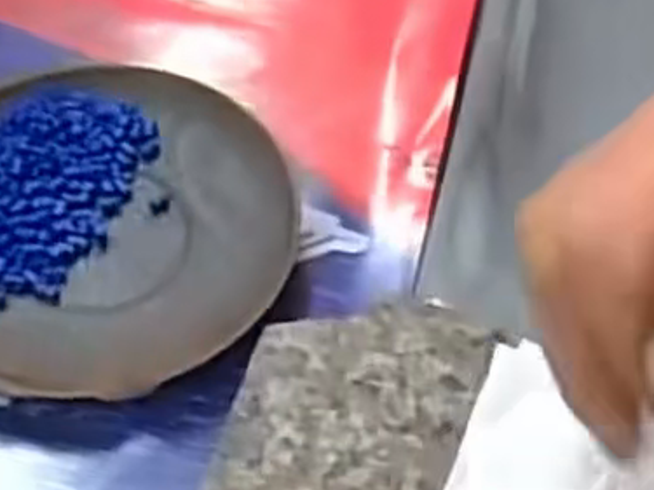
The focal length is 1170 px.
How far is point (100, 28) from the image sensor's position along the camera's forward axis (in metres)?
0.409

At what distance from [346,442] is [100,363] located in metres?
0.071

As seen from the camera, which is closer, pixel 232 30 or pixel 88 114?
pixel 88 114

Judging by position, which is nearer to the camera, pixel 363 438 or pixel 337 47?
pixel 363 438

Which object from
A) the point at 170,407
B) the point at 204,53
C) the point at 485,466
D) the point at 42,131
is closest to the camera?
the point at 485,466

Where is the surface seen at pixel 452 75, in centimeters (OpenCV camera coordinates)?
(4.2, -5.7, 39.1)

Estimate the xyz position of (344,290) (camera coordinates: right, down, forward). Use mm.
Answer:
(5, 13, 343)

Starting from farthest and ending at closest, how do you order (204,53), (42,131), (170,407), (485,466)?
(204,53)
(42,131)
(170,407)
(485,466)

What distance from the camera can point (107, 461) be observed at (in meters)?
0.309

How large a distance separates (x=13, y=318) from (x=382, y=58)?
0.519 ft

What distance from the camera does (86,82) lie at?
369 mm

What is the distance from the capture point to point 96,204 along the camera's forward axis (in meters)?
0.350

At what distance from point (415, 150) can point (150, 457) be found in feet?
0.423

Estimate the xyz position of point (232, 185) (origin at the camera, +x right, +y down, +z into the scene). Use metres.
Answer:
(-0.028, -0.018, 0.352)

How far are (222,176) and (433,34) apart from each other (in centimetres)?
9.9

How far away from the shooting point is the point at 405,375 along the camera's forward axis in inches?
11.81

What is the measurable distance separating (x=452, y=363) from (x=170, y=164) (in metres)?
0.113

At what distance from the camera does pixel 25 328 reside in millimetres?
322

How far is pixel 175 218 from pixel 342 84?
0.278 ft

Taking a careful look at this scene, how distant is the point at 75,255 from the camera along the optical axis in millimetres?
339

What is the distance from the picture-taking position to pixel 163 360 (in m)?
0.312

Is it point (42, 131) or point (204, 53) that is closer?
point (42, 131)

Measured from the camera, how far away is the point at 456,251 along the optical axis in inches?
13.49
